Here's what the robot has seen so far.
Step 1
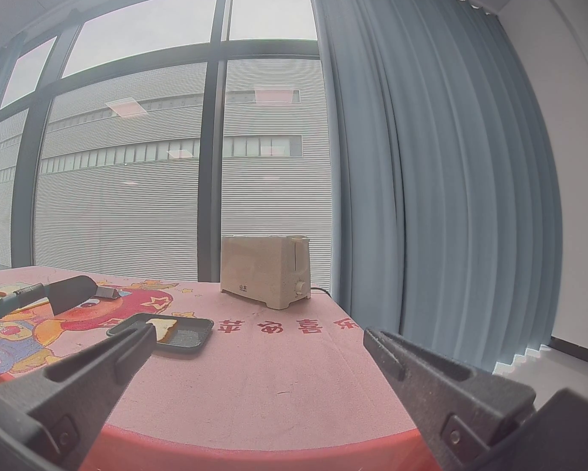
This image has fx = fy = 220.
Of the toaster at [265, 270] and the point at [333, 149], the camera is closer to the toaster at [265, 270].
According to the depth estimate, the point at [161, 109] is 1041 mm from the camera.
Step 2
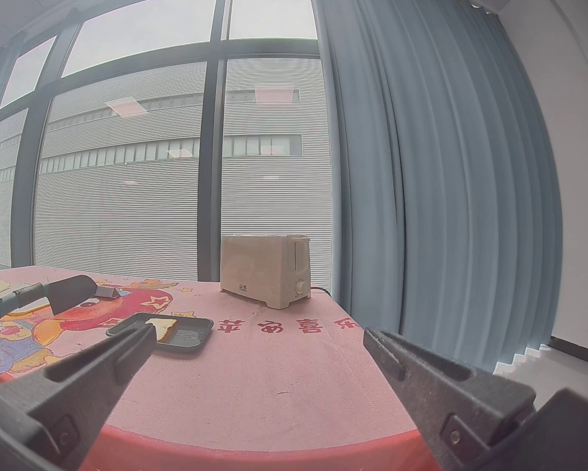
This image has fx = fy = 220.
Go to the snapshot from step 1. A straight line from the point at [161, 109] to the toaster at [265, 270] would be 1209 mm long.
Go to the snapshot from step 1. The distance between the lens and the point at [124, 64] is 949 mm.
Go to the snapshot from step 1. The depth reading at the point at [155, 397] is 176 mm.
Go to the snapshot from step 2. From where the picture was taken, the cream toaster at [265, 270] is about 496 mm away.
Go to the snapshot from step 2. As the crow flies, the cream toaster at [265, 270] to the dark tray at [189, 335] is 221 mm.
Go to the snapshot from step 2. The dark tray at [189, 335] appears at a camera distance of 321 mm.
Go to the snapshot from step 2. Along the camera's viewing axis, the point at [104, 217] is 1035 mm out.
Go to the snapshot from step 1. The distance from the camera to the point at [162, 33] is 1000 mm.
